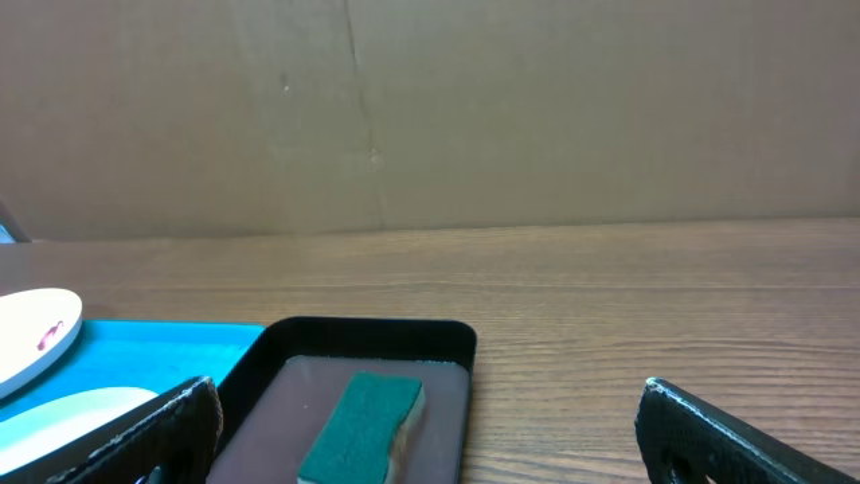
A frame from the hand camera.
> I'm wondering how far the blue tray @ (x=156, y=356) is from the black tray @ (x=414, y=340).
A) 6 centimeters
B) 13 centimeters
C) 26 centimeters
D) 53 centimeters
C
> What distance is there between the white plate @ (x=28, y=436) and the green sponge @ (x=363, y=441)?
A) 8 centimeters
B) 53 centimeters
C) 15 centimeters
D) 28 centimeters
D
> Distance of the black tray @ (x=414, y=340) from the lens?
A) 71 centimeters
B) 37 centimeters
B
